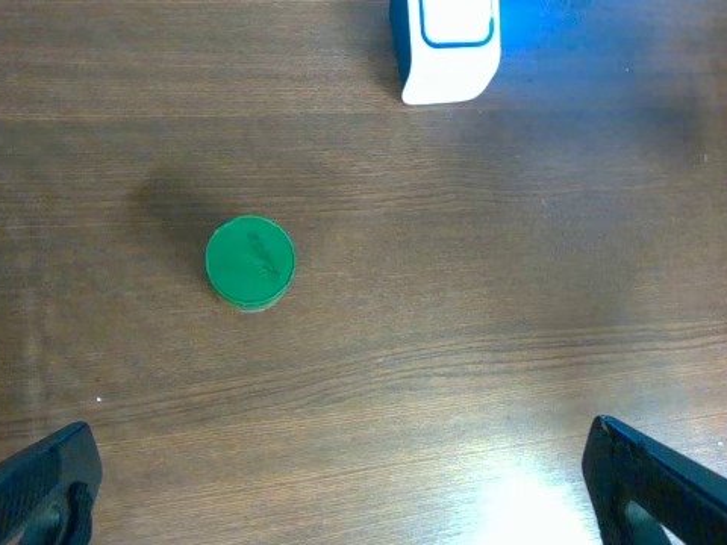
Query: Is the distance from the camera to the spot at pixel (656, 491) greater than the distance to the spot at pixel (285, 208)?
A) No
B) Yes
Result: A) No
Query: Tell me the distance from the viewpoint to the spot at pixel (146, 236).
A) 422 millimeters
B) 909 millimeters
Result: A) 422 millimeters
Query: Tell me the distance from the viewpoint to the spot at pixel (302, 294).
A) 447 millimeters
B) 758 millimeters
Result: A) 447 millimeters
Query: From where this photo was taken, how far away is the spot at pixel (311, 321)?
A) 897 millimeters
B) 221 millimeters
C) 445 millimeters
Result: C) 445 millimeters
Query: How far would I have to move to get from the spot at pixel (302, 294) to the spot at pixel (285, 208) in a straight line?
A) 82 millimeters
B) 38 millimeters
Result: A) 82 millimeters
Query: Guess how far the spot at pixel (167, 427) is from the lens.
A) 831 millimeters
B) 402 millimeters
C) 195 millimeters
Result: B) 402 millimeters
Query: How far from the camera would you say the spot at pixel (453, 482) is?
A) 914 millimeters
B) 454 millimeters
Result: B) 454 millimeters
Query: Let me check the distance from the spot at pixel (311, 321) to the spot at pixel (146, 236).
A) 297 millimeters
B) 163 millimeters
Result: B) 163 millimeters
